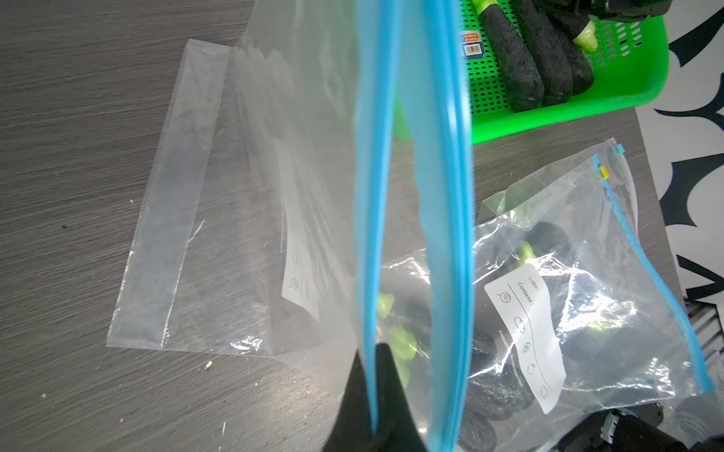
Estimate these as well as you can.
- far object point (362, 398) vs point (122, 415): point (122, 415)
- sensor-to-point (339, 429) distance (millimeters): 60
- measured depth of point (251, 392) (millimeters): 238
